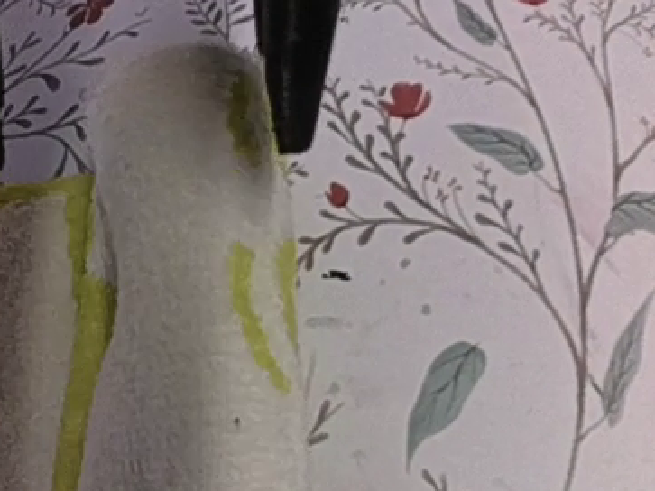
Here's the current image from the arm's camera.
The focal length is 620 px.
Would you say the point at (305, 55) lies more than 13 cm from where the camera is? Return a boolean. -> false
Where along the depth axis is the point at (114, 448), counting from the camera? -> 8.4 cm
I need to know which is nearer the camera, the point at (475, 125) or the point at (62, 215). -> the point at (62, 215)
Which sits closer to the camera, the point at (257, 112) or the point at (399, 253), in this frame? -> the point at (257, 112)
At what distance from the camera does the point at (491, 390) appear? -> 11.9 cm
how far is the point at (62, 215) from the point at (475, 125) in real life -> 9.9 cm
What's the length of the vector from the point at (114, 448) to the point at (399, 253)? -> 7.5 cm
